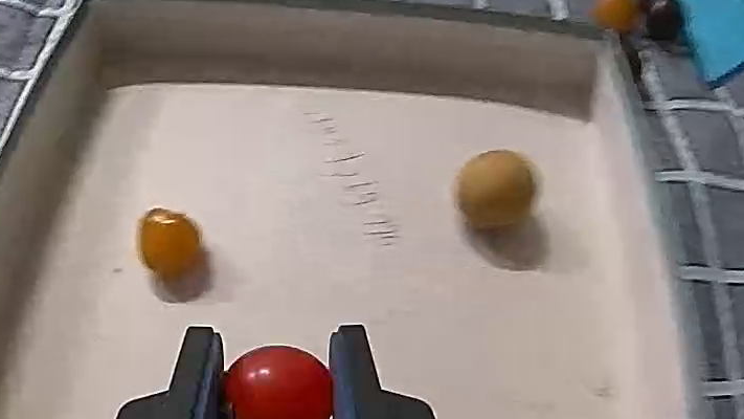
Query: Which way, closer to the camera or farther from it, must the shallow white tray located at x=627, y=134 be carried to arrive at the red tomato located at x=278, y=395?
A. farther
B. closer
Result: B
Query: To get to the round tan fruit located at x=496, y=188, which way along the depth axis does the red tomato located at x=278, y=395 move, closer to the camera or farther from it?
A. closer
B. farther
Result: B
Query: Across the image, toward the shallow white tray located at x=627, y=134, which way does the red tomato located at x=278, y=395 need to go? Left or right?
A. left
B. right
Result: B
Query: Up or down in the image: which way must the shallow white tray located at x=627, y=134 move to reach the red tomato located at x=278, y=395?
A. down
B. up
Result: A
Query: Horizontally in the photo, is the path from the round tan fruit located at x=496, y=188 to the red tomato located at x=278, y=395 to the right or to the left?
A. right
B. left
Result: B
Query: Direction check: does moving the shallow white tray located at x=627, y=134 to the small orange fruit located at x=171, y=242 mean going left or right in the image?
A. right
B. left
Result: B
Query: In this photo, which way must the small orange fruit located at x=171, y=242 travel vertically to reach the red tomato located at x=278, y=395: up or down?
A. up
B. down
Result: B
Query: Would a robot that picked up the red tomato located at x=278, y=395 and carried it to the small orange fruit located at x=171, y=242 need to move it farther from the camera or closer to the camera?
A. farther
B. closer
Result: A
